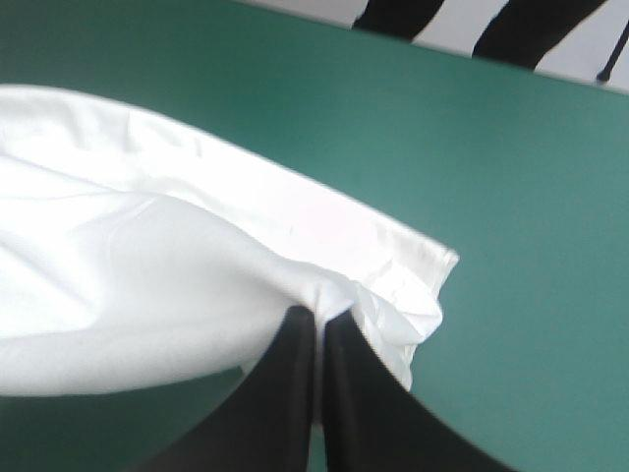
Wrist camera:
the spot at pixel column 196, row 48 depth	425 millimetres
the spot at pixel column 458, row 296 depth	336 millimetres
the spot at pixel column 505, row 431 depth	304 millimetres
